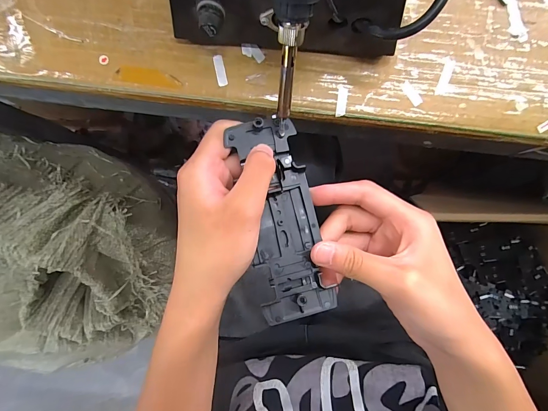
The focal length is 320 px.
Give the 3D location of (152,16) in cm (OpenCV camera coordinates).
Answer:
(-7.9, -12.4, 20.9)

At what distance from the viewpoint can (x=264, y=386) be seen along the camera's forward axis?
0.965ft

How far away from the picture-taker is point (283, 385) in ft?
0.990

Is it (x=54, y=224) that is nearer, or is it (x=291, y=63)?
(x=291, y=63)

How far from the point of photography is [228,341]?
0.381 meters

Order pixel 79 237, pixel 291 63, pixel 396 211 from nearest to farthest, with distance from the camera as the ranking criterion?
pixel 291 63, pixel 396 211, pixel 79 237

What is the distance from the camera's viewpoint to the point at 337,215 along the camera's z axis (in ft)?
0.694

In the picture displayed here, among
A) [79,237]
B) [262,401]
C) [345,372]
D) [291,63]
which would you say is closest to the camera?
[291,63]

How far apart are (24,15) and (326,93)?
205 mm

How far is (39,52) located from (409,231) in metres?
0.264

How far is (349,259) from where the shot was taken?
18.5 centimetres

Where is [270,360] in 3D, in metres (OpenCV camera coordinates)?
(-0.004, 0.161, 0.328)

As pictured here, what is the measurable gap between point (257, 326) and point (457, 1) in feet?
1.192

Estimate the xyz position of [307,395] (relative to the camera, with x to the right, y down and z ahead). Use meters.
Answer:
(0.032, 0.178, 0.294)

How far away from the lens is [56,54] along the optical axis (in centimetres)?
21.0

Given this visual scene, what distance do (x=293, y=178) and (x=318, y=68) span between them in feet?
0.245

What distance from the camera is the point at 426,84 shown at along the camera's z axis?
0.666 feet

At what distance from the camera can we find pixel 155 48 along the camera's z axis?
0.209 metres

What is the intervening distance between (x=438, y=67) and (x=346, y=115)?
6.6cm

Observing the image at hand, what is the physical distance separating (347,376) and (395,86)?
266mm

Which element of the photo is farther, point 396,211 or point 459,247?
point 459,247

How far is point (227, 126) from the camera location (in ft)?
0.674
